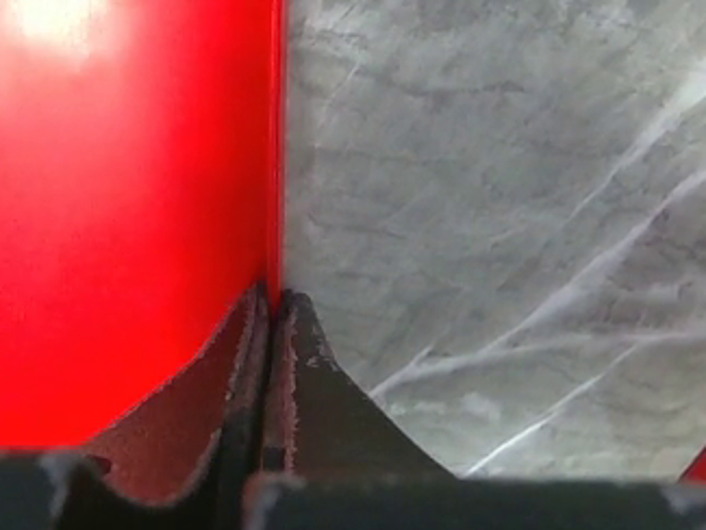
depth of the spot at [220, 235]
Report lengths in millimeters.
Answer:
140
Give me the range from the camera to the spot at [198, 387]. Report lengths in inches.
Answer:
3.9
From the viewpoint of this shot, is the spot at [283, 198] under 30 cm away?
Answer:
Yes.
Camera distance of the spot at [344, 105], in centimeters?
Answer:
13.2
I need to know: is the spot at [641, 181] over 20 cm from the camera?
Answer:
No.
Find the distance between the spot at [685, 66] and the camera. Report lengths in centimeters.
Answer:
13.0
